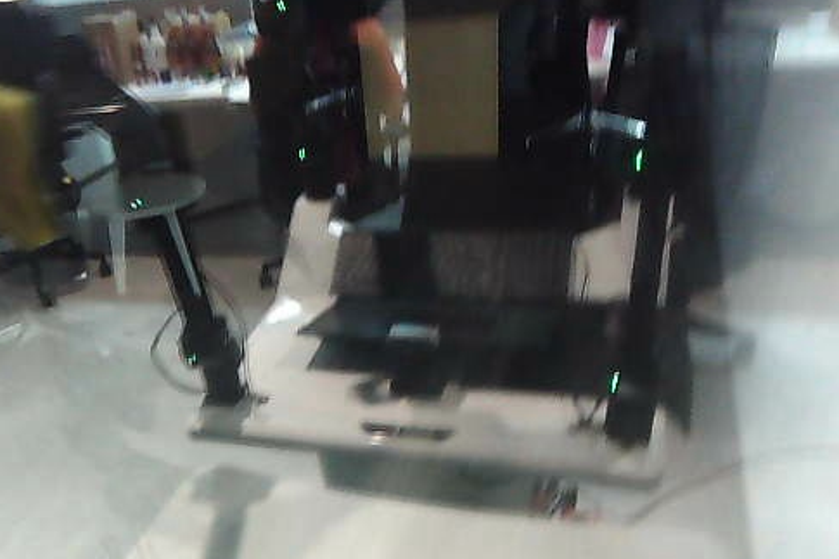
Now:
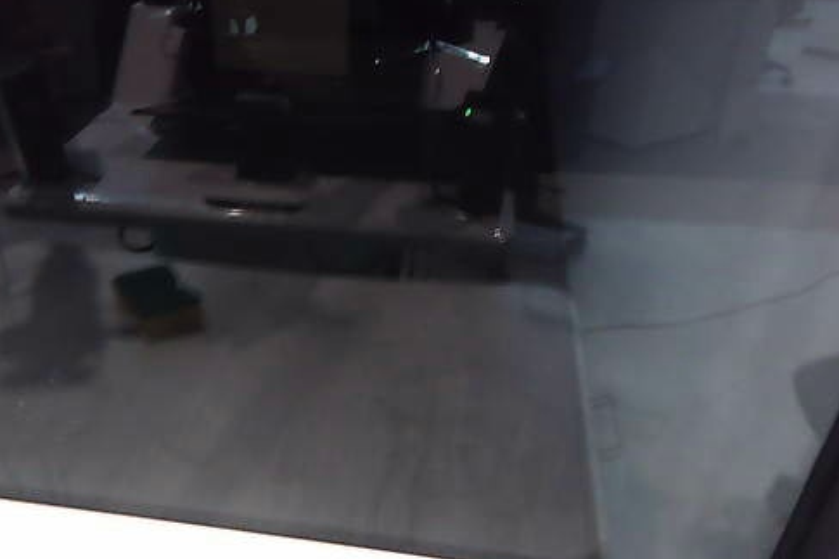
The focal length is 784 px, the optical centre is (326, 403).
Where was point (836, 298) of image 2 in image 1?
out of view
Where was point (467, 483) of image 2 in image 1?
out of view
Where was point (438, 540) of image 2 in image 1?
out of view
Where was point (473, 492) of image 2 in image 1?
out of view
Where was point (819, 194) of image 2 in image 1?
out of view
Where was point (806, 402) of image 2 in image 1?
out of view
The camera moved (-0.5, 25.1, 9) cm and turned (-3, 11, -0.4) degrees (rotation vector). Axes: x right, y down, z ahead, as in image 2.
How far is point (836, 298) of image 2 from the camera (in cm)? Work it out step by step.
In image 1: out of view, so can't triangulate
Depth by eye ≈ 45.0 cm
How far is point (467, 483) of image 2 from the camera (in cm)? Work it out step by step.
In image 1: out of view, so can't triangulate
Depth by eye ≈ 56.3 cm
